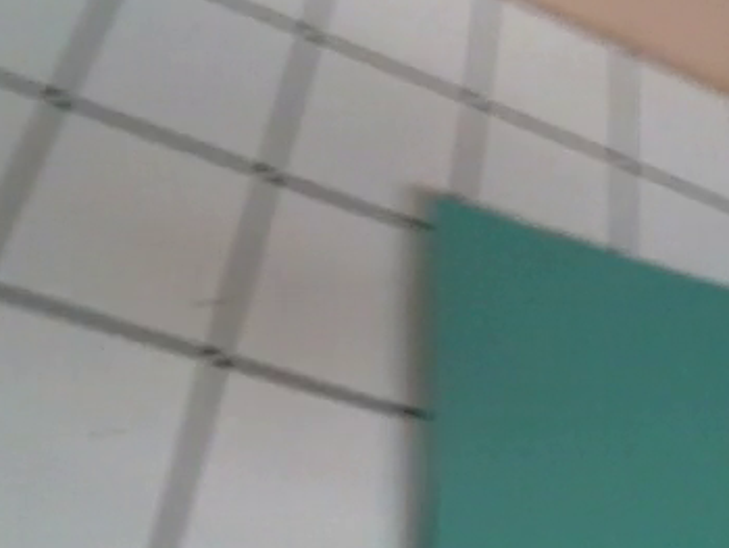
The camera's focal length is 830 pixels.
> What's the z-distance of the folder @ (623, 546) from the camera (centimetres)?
36.6 centimetres
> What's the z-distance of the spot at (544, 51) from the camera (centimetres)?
51.9 centimetres
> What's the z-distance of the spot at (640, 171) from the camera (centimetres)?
49.7 centimetres
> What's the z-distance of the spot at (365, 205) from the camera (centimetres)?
41.2 centimetres
